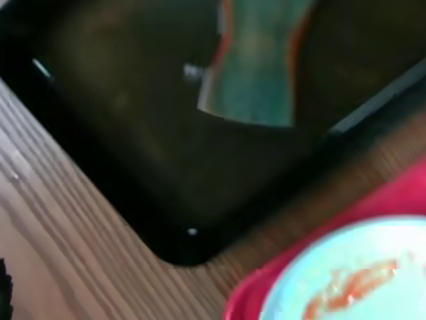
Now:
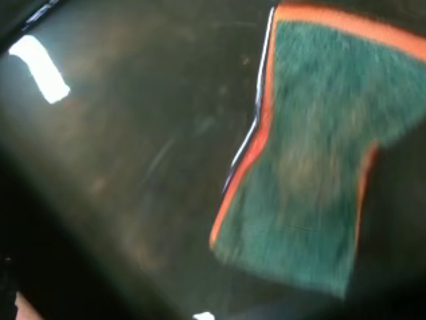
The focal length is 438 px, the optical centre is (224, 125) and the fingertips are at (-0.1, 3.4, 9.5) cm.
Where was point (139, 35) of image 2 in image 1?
out of view
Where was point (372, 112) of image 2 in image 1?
[286, 5]
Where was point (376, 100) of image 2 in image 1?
out of view
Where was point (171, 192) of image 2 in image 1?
[171, 98]
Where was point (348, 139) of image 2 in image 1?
[275, 23]
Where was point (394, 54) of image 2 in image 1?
out of view
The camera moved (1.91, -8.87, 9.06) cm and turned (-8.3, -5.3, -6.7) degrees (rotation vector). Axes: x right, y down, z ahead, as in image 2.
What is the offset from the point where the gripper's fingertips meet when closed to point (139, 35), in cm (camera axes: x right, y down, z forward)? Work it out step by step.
In image 1: out of view, so can't triangulate
Depth: about 16.3 cm
Right of the camera = (x - centre x) * depth / focal length = (139 - 224) * 16.3 / 438 = -3.2 cm
Down from the camera = (y - centre y) * depth / focal length = (35 - 125) * 16.3 / 438 = -3.3 cm
From the fingertips = (right, down, depth) - fingertips = (-3.2, -3.3, 16.3) - (-0.1, 3.4, 9.5) = (-3.1, -6.7, 6.8) cm
Would the fingertips close on that exact spot? no
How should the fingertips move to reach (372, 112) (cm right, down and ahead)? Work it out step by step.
In image 1: (286, 5)
Lens distortion: small
Corrected for the turn = (286, 5) rotated by (8.3, 5.3, 6.7) degrees = (351, -58)
Disparity in y = -58 - 112 = -170 px
Pixels from centre = -58 - 125 = -183 px
Depth = (focal length * move down - pixels from centre * move ahead) / disparity = (438 * (-8.87) - (-183) * 9.06) / (-170) = (-3885.06 - (-1657.98)) / (-170) = -2227.08 / (-170) = 13.1 cm
Right of the camera = (x - centre x) * depth / focal length = (372 - 224) * 13.1 / 438 = 4.4 cm
Down from the camera = (y - centre y) * depth / focal length = (112 - 125) * 13.1 / 438 = -0.4 cm
From the fingertips = (right, down, depth) - fingertips = (4.4, -0.4, 13.1) - (-0.1, 3.4, 9.5) = (4.5, -3.8, 3.6) cm
Would the fingertips close on that exact spot? no
